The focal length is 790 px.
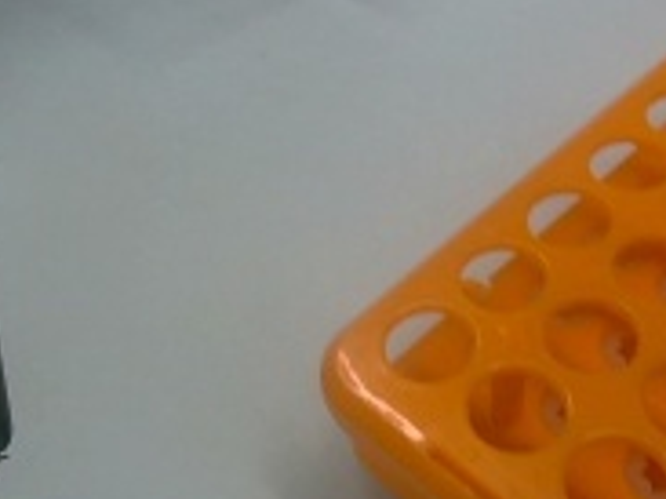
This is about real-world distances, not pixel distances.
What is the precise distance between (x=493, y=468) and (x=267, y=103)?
0.199 metres

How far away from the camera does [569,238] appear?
174 mm

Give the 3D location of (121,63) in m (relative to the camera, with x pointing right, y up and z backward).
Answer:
(-0.090, 0.079, -0.341)

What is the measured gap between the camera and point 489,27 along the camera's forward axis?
316 millimetres

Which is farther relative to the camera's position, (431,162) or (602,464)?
(431,162)

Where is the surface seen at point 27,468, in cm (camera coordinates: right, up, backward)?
(-8.3, -5.9, -21.2)

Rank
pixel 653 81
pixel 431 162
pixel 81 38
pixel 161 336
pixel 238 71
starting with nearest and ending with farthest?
pixel 653 81 < pixel 161 336 < pixel 431 162 < pixel 238 71 < pixel 81 38

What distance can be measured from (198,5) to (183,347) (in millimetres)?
192

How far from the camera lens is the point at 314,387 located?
0.215 meters

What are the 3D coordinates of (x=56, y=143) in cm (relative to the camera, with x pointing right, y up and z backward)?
(-10.7, 4.1, -31.0)

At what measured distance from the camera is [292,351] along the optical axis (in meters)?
0.224

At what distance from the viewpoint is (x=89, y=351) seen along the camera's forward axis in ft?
0.775

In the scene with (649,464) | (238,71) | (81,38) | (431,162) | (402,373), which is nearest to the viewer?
(649,464)

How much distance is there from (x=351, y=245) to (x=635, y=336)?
11.1 cm

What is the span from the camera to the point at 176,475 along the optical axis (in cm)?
20.3

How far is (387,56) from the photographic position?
1.027ft

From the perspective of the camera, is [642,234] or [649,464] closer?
[649,464]

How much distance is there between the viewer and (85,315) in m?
0.247

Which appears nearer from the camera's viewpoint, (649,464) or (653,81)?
(649,464)

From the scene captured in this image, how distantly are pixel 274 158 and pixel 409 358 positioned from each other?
0.460 ft

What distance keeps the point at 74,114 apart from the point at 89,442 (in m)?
0.155

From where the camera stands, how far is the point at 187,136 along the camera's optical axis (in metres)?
0.299

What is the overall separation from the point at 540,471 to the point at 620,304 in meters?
0.041
